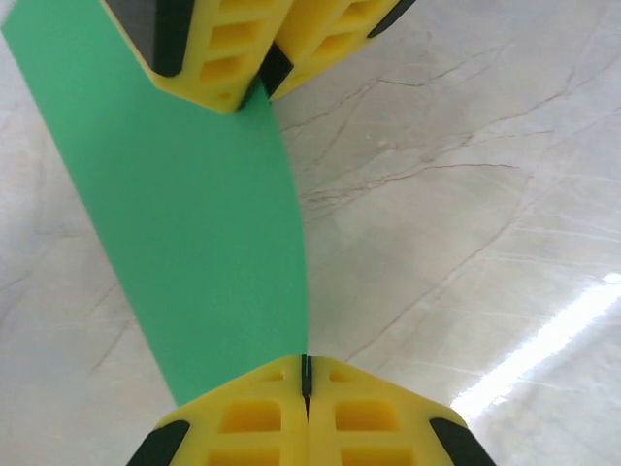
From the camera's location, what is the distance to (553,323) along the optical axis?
12.6 cm

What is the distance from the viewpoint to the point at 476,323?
13.0cm

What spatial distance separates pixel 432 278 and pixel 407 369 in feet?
0.109

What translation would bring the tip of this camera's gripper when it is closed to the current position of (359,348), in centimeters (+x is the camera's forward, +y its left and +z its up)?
(4.4, -1.9, -0.6)

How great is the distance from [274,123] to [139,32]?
5.6 centimetres

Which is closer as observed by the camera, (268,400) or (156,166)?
(268,400)

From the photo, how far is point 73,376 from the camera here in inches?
6.12

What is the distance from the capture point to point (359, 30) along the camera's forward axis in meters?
0.095

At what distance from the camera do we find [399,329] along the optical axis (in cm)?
13.5

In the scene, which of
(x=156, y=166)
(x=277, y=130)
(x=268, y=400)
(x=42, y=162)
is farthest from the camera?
(x=42, y=162)

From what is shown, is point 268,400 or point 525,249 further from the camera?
point 525,249

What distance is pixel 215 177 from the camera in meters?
0.131

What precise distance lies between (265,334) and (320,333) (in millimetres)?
20

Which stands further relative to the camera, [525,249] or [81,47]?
[81,47]

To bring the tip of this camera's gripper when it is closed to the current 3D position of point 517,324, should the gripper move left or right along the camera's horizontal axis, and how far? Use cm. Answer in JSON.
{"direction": "right", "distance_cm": 7.1}

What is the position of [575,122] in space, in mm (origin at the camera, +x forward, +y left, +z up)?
(128, -92, 38)

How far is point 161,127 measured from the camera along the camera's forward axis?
0.138 m

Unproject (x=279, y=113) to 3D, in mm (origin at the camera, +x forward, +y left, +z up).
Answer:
(146, 10, 47)

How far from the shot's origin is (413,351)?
5.25 inches

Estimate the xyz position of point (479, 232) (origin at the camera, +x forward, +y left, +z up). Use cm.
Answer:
(13.2, -6.1, 0.1)

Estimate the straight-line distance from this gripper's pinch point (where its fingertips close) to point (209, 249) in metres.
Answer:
0.063

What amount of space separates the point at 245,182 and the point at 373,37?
0.058 meters

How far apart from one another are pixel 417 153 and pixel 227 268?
0.079m

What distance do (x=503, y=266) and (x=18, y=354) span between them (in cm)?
19.6

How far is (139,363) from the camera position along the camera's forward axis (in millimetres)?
151

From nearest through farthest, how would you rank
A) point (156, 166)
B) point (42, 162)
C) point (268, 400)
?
point (268, 400) → point (156, 166) → point (42, 162)

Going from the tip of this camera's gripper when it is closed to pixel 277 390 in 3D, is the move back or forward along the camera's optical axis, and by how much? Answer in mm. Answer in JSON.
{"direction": "back", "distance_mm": 21}
